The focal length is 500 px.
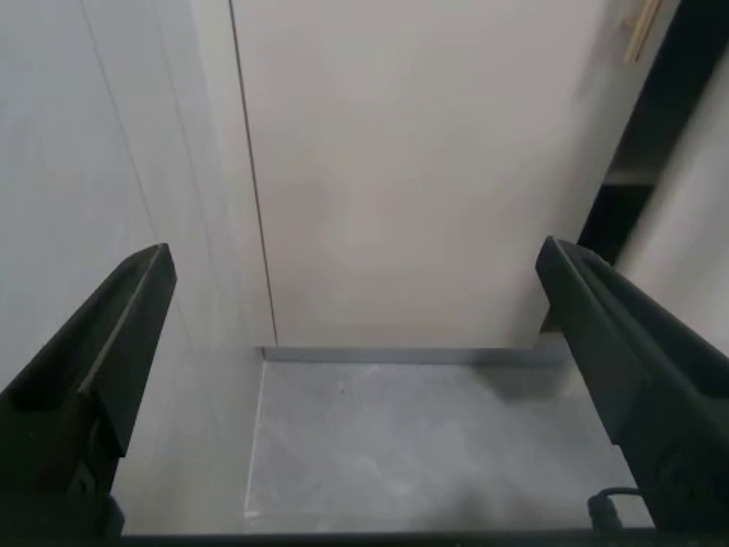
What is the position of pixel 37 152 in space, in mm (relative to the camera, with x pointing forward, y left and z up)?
(189, 132, 49)

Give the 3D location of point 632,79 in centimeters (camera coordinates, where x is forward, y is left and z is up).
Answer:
(50.6, -25.8, 18.8)

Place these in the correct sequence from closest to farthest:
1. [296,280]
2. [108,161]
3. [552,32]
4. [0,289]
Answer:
1. [0,289]
2. [108,161]
3. [552,32]
4. [296,280]

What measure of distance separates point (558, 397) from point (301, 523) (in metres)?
0.47

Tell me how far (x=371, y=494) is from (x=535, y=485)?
240 mm

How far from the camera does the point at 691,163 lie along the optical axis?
59.0 cm

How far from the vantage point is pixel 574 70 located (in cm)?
49.4

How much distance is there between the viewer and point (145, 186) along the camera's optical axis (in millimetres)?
301

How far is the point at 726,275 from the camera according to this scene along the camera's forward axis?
72.9 centimetres

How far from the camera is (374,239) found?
0.62m

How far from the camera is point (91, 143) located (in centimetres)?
23.3

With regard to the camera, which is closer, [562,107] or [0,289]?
[0,289]

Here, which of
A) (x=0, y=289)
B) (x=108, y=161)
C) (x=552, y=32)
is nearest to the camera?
(x=0, y=289)

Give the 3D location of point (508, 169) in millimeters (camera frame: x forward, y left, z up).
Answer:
(567, -156, 115)

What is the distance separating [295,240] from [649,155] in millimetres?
410

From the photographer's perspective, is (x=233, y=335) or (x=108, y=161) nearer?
(x=108, y=161)

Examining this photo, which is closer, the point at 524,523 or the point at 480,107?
the point at 480,107

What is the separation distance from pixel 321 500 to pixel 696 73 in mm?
671

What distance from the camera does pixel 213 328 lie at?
491 mm

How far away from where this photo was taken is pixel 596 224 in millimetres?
645

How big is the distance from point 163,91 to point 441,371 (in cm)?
67.9

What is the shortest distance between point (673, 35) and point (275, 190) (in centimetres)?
41.1

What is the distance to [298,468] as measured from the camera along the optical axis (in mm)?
737
